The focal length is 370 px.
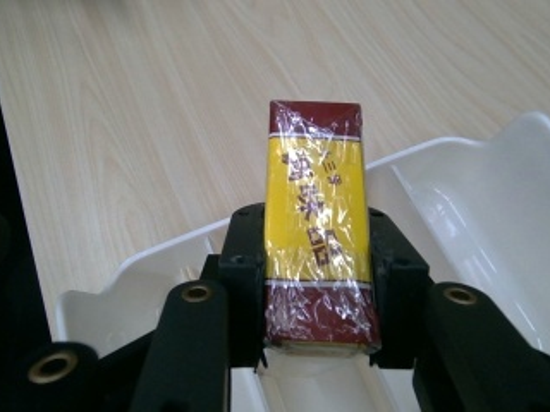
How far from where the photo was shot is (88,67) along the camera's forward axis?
1.064 ft

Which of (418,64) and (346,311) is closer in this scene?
(346,311)

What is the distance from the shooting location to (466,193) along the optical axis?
242 mm

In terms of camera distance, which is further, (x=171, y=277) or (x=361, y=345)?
(x=171, y=277)

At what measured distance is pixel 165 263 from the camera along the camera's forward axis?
21.3 cm

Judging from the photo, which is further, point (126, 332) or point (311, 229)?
point (126, 332)

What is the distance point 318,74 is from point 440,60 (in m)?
0.100

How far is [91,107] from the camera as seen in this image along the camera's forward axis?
30.6cm

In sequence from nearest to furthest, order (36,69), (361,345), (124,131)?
(361,345), (124,131), (36,69)

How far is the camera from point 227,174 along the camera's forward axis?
0.900 ft

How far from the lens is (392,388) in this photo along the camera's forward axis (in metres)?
0.211

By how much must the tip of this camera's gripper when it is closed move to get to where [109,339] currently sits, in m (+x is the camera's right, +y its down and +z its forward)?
(-0.087, 0.058, 0.065)

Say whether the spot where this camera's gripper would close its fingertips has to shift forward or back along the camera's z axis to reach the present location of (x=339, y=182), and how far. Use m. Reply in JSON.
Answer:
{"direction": "back", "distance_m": 0.024}

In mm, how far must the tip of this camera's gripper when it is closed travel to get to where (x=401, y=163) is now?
131

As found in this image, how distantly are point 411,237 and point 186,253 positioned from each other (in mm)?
142

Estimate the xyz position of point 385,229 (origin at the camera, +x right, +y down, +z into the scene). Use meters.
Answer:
(0.027, 0.006, 0.090)

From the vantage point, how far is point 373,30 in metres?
0.323

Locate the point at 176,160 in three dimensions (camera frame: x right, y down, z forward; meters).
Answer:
(-0.075, -0.034, 0.281)

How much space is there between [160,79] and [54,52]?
0.111 meters

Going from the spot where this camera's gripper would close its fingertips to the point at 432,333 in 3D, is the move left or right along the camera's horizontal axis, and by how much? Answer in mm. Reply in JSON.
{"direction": "right", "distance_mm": 20}

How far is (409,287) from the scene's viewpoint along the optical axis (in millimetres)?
74

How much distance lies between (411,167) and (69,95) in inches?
11.03

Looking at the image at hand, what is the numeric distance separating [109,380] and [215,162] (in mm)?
228

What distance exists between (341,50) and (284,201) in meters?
0.269

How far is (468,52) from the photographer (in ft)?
1.009

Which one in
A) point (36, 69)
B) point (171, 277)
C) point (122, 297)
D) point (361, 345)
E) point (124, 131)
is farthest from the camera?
point (36, 69)

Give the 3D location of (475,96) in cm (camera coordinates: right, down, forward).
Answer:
(15.5, -8.4, 28.9)
